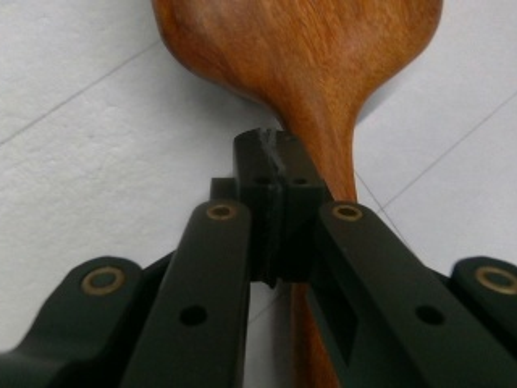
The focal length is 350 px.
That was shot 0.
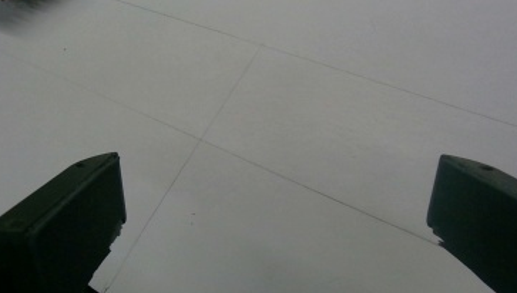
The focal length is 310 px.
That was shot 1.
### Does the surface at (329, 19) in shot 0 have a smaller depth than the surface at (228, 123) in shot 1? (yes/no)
Yes.

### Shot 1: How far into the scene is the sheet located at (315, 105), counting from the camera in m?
0.216 metres.

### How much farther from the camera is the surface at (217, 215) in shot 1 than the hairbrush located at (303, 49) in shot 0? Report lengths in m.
0.098 metres.

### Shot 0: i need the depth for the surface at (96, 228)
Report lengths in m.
0.108 metres.

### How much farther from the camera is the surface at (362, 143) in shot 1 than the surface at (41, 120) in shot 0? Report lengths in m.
0.096 metres.

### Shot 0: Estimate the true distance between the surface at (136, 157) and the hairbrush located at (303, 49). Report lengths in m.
0.061 metres.

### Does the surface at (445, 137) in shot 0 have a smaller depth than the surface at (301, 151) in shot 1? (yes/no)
Yes.

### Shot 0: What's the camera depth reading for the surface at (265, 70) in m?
0.089 metres.

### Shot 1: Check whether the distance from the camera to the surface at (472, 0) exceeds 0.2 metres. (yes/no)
Yes.

